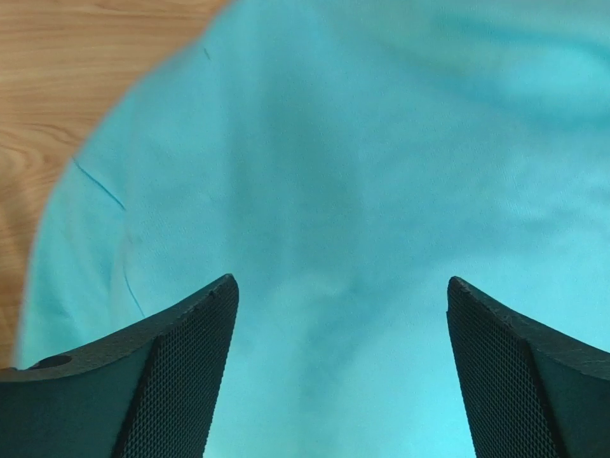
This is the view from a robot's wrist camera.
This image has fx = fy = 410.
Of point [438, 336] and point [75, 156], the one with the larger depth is point [438, 336].
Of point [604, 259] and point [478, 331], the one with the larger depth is point [604, 259].
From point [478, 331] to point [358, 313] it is 0.14 m.
